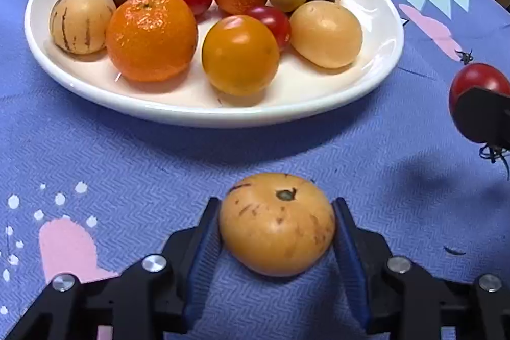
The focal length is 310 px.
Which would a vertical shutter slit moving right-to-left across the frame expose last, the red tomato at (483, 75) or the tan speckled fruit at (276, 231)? the tan speckled fruit
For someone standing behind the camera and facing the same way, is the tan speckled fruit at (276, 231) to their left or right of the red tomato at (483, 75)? left
